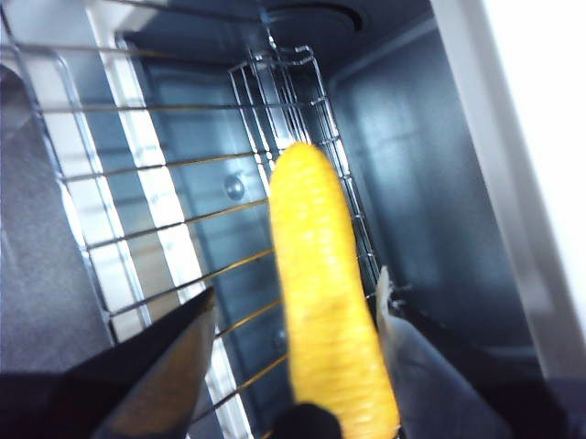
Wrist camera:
<question>Where along the depth axis is the surface at (282, 143), counting from the camera, in centimetres? Answer in JSON.</question>
<answer>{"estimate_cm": 28.1}</answer>
<question>How far away from the viewer does the surface at (215, 378) sit, in centimetres? Answer in JSON.</question>
<answer>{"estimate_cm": 21.7}</answer>
<question>I want to know how far the surface at (339, 169) is from the camera. Answer in centimetres. Answer in JSON.</question>
<answer>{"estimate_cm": 29.8}</answer>
<question>Determine whether the surface at (307, 91) is located at a distance greater than 60 cm from the camera. Answer in JSON.</question>
<answer>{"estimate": false}</answer>
<question>please estimate depth for the surface at (119, 364)
Answer in centimetres. Answer in JSON.</question>
<answer>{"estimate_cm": 8.3}</answer>
<question>From the camera, how far is the surface at (69, 219), in centimetres? Answer in JSON.</question>
<answer>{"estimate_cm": 20.1}</answer>
